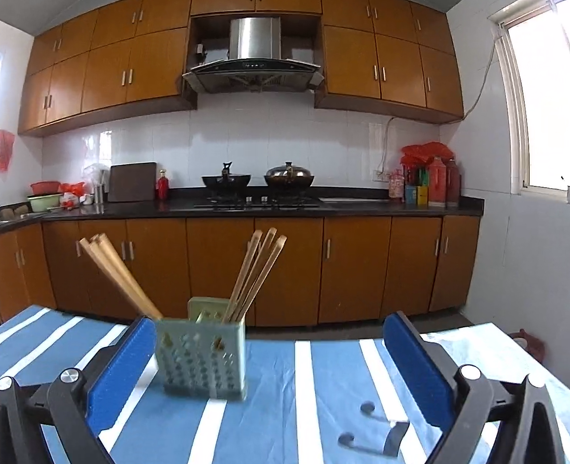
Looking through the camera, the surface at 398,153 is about 197.9 centimetres away.
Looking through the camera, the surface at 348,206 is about 158.5 centimetres away.
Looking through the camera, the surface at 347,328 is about 163.3 centimetres away.
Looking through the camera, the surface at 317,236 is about 148.0 centimetres away.
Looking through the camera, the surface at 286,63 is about 138.9 centimetres away.
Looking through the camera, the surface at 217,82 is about 158.1 centimetres away.
